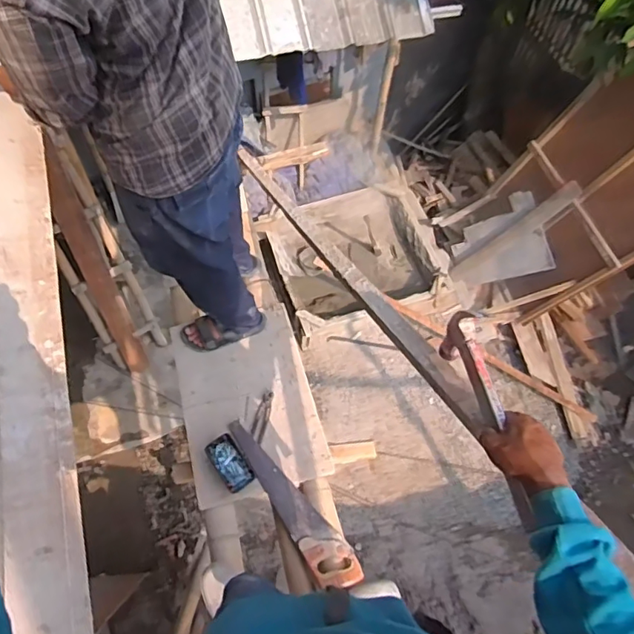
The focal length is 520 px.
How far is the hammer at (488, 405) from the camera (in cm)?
64.6
